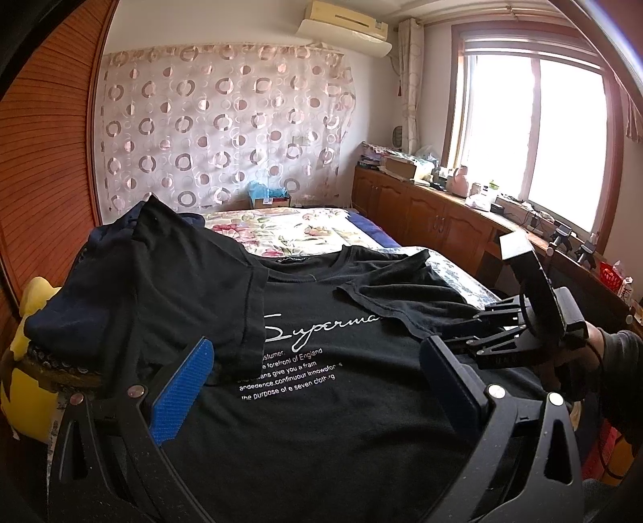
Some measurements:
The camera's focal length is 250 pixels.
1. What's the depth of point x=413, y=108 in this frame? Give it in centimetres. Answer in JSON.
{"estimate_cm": 172.7}
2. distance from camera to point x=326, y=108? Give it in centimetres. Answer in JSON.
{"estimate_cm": 179.6}
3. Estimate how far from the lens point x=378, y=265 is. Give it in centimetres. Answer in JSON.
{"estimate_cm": 41.2}
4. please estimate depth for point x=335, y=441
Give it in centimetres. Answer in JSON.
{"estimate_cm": 15.8}
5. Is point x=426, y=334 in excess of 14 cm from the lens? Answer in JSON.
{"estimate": true}
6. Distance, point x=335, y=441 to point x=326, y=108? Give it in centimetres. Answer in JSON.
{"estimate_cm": 224.0}
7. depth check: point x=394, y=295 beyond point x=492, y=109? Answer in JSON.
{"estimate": false}
